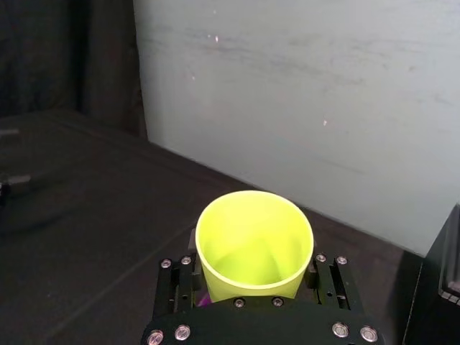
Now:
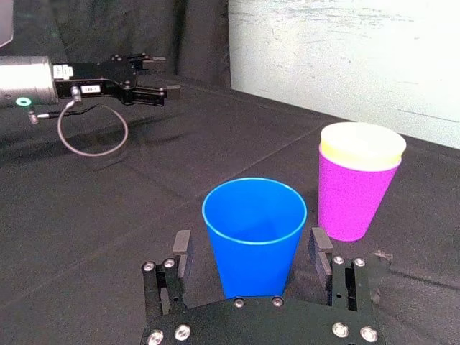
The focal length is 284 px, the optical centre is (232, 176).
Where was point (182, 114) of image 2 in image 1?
[65, 181]
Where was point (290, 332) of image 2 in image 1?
on the gripper
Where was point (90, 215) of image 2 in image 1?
out of view
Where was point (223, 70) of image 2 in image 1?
[135, 104]
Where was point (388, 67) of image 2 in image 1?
[301, 115]
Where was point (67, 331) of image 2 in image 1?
out of view
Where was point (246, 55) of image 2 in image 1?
[163, 87]
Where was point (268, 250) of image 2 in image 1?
moved
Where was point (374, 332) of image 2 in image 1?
on the gripper
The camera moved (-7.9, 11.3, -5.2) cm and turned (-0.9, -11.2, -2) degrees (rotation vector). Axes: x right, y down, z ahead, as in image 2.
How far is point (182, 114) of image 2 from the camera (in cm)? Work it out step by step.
Match in image 1: (65, 181)
Lens distortion: small
Without the rotation = (65, 181) rotated by (0.9, 11.2, 2) degrees = (133, 172)
Shift in y = 172 − 114 = 58 px
Pixels from centre = 172 − 176 = -4 px
Depth = (focal length × move down − pixels from centre × move ahead) / shift = (284 × 11.3 − (-4) × (-5.2)) / 58 = (3209.2 − 20.8) / 58 = 3188.4 / 58 = 55.0 cm
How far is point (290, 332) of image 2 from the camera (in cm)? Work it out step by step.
Match in image 1: it moves with the camera, so can't triangulate
Depth ≈ 10.9 cm
